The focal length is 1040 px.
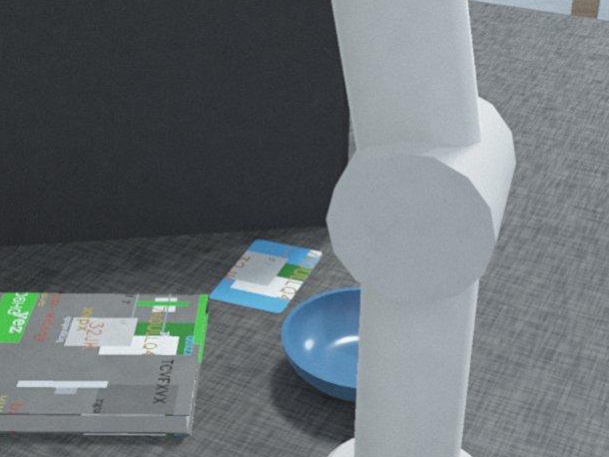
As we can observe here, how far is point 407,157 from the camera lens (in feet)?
1.279

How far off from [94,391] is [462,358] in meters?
0.246

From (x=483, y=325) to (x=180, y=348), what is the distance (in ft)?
0.664

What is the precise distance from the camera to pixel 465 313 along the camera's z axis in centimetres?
44.4

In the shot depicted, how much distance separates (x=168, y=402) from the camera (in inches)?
23.59

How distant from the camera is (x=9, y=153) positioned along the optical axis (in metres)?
0.742

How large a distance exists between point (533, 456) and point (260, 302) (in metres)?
0.220

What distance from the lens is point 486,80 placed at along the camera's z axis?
1.079 meters

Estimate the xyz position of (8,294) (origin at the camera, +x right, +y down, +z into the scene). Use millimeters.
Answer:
(-197, 44, 695)

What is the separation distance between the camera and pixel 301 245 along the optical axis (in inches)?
30.87

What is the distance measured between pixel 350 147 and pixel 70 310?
0.343 metres

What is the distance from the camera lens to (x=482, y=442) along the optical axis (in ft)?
1.949

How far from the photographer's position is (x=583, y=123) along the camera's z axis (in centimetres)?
98.6

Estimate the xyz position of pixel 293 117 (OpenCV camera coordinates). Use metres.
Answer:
(-0.008, -0.081, 0.760)

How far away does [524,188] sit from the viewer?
867 millimetres

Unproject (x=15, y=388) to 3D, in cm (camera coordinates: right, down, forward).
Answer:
(-16.8, 9.3, 60.9)
